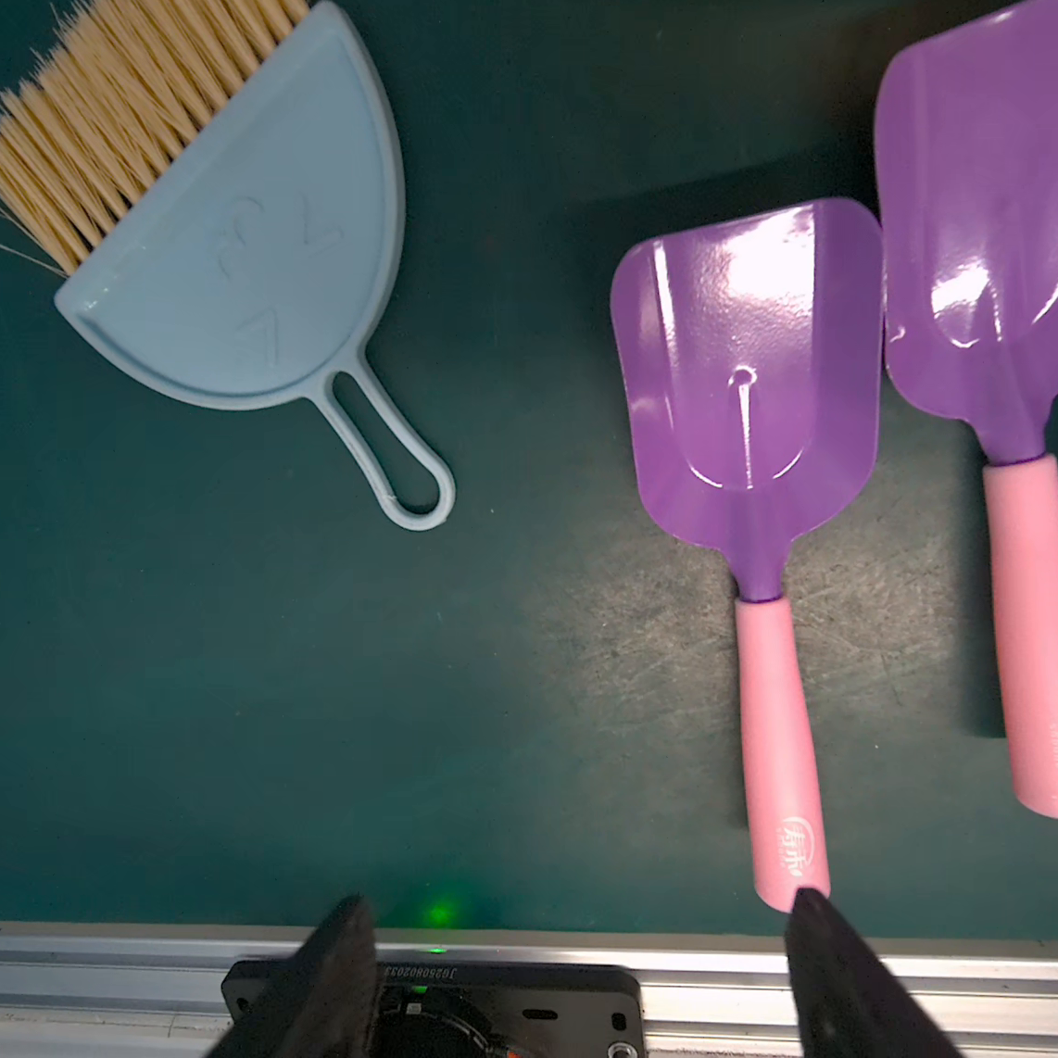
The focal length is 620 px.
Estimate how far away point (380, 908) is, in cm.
28.2
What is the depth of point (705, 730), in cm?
22.9
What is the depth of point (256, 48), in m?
0.168
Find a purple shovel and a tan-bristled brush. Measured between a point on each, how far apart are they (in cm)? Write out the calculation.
Purple shovel: at (748, 303), depth ~ 15.9 cm
Tan-bristled brush: at (192, 148), depth ~ 17.3 cm
Offset in the image plane ~ 15.8 cm
Depth offset = 17.3 - 15.9 = 1.4 cm
Distance = sqrt(offset in the image plane**2 + depth offset**2) = sqrt(15.8**2 + 1.4**2) = 15.9 cm
